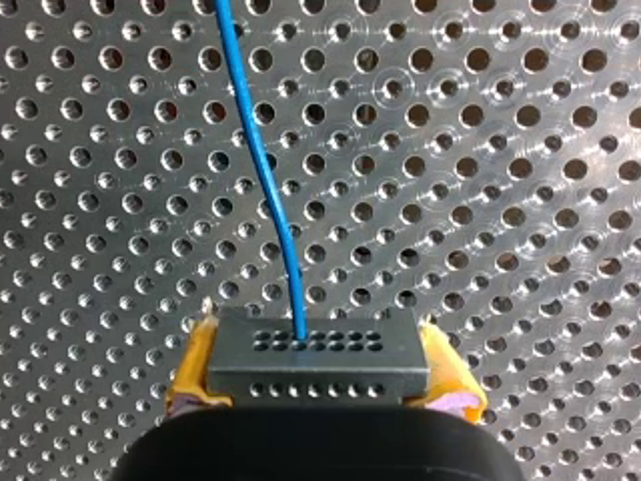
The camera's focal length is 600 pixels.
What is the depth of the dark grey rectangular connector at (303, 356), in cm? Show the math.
Physical size ≈ 3.9 cm
Opposite edges: (211, 356), (423, 356)
Apparent size = 423 − 211 = 212 px
Distance = focal length × physical size ÷ apparent size = 600 × 3.9 ÷ 212 = 11.0 cm
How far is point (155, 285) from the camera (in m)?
0.28
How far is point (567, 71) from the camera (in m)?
0.22
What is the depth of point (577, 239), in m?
0.24
